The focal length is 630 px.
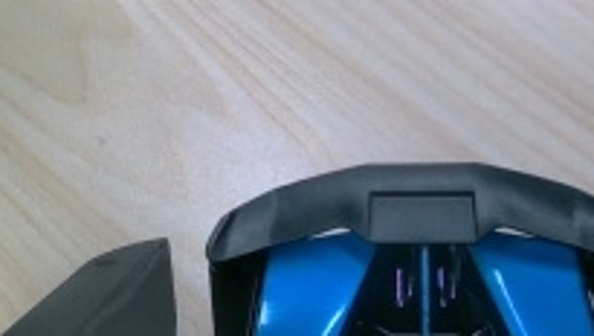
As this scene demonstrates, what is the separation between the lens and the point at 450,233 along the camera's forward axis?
0.092m

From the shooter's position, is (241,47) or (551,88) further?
(241,47)

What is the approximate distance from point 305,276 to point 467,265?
0.97 inches

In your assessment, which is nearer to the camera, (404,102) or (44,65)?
(404,102)

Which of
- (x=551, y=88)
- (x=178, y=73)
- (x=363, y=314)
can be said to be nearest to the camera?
(x=363, y=314)

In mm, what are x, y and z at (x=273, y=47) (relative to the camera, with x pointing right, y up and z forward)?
(-5, 31, 168)

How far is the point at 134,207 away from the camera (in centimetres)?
14.8

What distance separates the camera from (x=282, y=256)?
0.321 feet

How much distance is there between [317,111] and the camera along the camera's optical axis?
0.507 ft

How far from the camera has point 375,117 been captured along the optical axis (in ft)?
0.495

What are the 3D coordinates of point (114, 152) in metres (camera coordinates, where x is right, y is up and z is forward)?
(-0.043, 0.003, 0.157)

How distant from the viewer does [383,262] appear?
94 millimetres

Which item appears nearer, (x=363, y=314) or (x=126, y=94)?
(x=363, y=314)

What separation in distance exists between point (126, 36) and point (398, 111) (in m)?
0.077

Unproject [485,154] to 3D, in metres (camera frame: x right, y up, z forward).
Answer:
(0.043, 0.003, 0.141)

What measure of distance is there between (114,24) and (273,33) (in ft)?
0.146

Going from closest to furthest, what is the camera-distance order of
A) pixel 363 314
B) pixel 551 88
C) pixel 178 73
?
pixel 363 314, pixel 551 88, pixel 178 73

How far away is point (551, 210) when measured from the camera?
0.091m

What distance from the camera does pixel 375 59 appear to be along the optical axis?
0.161 metres

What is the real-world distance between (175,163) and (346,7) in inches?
2.44

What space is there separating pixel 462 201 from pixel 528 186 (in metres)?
0.011

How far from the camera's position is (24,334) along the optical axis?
70 millimetres

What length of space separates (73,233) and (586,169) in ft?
0.378
